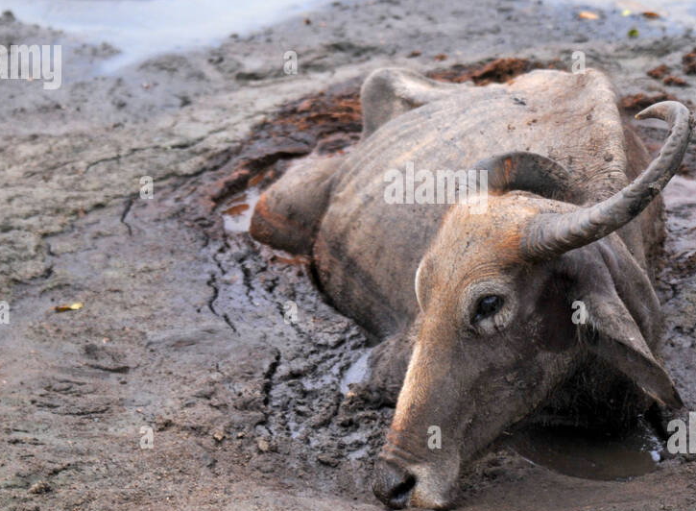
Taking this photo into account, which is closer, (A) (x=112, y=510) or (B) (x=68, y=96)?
(A) (x=112, y=510)

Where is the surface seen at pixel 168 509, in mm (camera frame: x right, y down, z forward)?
(-696, 988, 5138)

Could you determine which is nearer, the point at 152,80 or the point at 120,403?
the point at 120,403

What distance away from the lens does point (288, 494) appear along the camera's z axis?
5.36 meters

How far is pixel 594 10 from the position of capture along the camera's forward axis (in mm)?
10119

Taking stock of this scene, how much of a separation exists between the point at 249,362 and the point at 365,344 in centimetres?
60

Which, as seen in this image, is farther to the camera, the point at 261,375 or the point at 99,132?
the point at 99,132

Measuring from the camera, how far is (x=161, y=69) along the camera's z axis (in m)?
9.81

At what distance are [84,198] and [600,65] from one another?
3.63m

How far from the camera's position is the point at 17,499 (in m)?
5.19

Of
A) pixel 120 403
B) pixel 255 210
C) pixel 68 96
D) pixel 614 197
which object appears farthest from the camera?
pixel 68 96

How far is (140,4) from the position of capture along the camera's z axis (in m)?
10.8

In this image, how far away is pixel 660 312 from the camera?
584 cm

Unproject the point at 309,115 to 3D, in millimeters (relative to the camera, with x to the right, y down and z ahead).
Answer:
(-259, -947, 8836)

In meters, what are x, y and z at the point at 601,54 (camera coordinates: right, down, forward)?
(1.82, -1.44, 9.21)

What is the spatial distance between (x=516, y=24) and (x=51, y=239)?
414 centimetres

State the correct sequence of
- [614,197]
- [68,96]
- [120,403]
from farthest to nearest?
[68,96]
[120,403]
[614,197]

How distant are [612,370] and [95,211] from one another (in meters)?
3.68

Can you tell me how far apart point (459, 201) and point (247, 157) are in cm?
304

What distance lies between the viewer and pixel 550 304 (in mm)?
5319

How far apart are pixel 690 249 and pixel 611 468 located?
199cm

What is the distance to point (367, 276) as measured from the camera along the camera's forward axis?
674 centimetres

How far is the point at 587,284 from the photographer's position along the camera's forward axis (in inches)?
210
